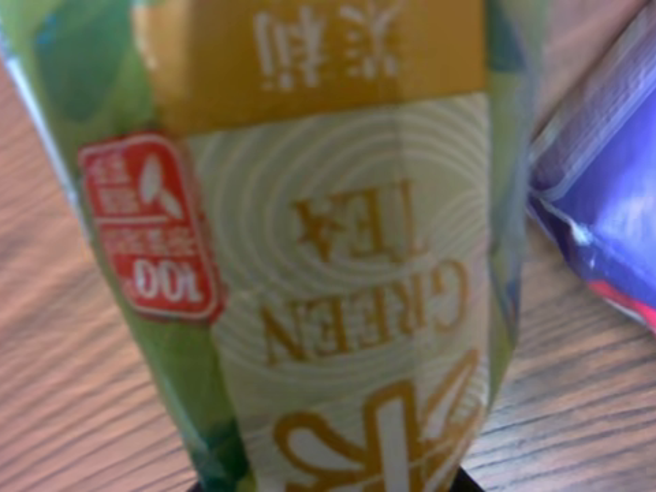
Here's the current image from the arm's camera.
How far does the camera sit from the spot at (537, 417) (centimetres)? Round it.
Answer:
The spot at (537, 417) sits 16 centimetres from the camera.
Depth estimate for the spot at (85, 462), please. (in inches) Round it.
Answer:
The spot at (85, 462) has a depth from the camera of 7 inches.
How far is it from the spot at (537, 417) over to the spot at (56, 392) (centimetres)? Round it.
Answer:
Straight-line distance, the spot at (537, 417) to the spot at (56, 392): 19 centimetres.
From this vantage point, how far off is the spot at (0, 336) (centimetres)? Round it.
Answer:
Seen from the camera, the spot at (0, 336) lies at a depth of 18 centimetres.
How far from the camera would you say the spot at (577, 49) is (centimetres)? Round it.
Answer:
In camera coordinates, the spot at (577, 49) has a depth of 13 centimetres.
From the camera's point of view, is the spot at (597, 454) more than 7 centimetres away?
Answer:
yes
